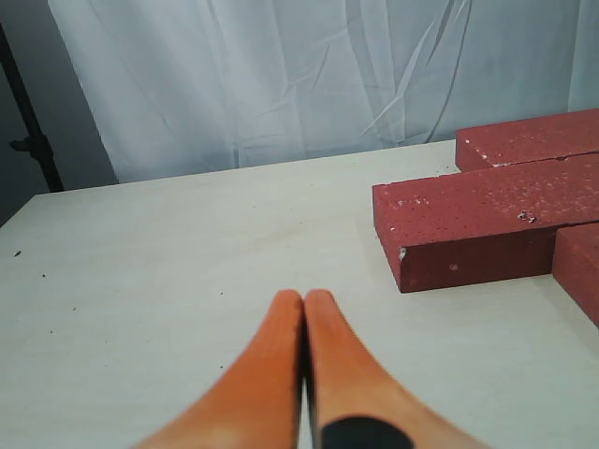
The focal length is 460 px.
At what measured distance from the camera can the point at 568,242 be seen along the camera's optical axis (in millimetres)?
369

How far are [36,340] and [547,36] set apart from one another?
0.733 m

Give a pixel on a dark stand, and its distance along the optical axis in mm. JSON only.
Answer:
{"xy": [28, 123], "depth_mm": 704}

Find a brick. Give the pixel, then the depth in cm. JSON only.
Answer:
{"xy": [477, 225], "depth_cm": 39.9}

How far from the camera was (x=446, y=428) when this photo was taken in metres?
0.062

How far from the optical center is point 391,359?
0.346 meters

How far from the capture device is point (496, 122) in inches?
28.67

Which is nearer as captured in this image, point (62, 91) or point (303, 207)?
point (303, 207)

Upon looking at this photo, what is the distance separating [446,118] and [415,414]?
2.338ft

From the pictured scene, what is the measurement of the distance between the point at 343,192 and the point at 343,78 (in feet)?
0.640

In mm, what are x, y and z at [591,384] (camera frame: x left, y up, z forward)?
(-193, -120, 306)

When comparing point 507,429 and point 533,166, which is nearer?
point 507,429

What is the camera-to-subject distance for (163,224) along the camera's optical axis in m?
0.581

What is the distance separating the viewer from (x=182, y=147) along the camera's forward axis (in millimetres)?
742

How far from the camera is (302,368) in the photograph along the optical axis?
9.9 cm

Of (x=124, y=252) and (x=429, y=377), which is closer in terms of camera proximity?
(x=429, y=377)

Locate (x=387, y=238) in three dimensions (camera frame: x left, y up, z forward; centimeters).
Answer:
(-8.5, -3.3, 43.5)

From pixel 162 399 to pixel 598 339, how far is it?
1.054ft

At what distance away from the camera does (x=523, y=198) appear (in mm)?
428
